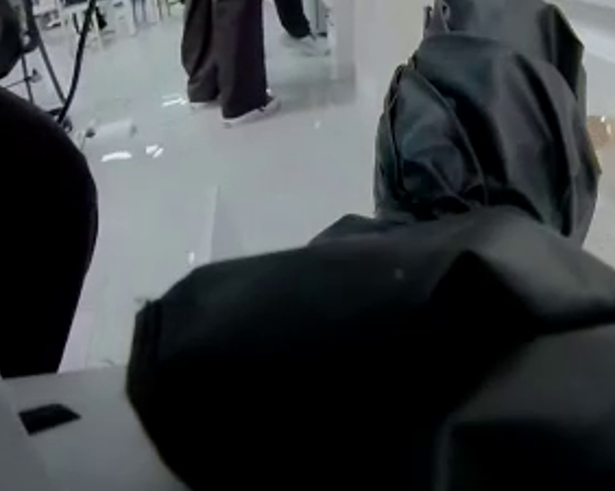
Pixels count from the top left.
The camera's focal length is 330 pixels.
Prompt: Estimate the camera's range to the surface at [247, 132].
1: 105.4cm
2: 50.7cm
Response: 1

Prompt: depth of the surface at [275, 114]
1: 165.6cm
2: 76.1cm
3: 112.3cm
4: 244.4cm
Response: 3

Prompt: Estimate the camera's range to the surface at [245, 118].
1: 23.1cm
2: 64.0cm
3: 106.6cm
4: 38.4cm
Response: 3

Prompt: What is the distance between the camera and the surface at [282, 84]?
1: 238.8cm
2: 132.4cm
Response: 2

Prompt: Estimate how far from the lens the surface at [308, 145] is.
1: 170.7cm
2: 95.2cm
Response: 2

